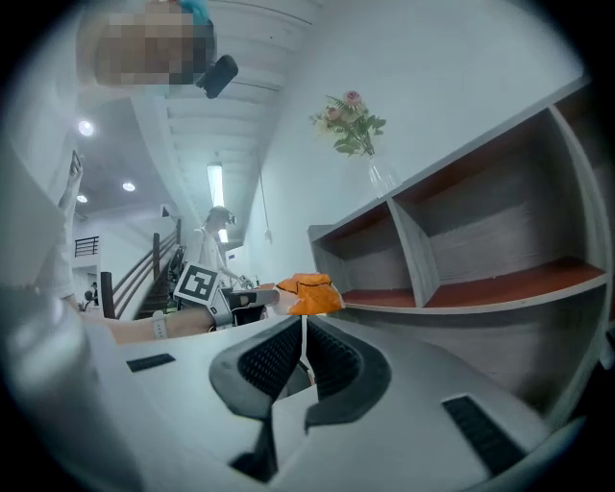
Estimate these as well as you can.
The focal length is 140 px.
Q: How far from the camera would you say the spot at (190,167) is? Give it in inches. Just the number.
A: 68.7
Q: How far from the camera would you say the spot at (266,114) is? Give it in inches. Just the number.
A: 52.7
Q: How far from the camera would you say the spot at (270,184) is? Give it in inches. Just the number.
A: 54.3
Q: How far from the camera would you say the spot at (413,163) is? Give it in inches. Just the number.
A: 11.6
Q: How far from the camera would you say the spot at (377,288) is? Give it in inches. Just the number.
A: 16.8
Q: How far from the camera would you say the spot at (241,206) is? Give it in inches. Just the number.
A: 121.9
